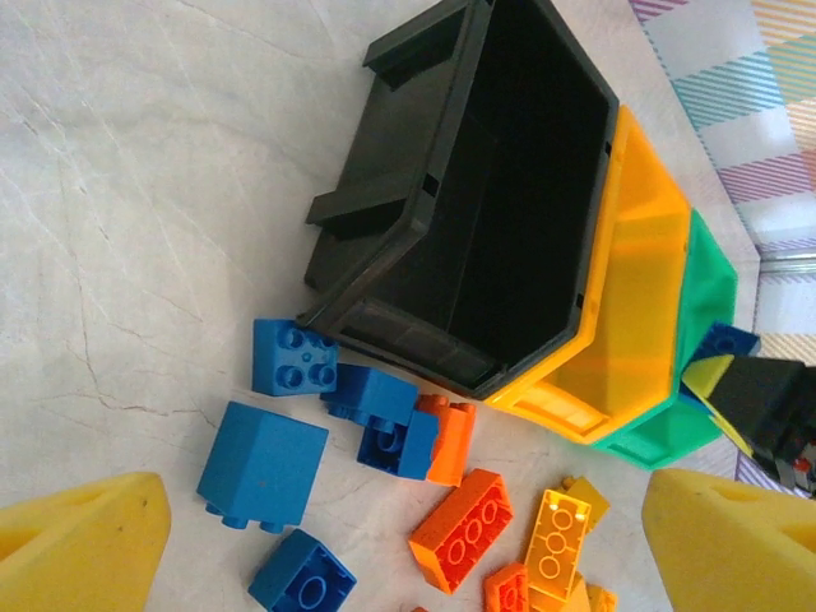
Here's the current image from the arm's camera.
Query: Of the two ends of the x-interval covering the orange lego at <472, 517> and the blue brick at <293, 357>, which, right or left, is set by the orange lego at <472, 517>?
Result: right
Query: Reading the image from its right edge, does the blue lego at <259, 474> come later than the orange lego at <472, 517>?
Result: yes
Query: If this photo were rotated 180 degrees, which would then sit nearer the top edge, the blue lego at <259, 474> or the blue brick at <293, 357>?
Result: the blue lego
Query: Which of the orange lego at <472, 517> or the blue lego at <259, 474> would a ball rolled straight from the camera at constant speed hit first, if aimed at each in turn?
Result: the blue lego
